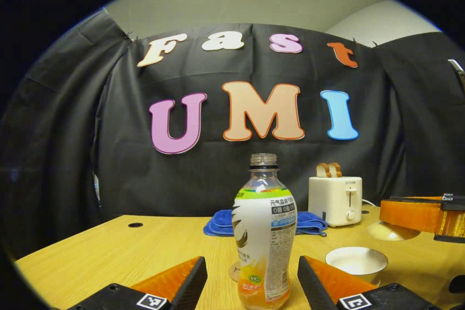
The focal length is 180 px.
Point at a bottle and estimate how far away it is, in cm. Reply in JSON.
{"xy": [265, 213], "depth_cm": 14.0}
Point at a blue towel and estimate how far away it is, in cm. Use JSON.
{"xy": [311, 224], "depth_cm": 44.3}
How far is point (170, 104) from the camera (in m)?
0.688
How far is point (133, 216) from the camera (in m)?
0.601
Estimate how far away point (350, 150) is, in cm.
75.6
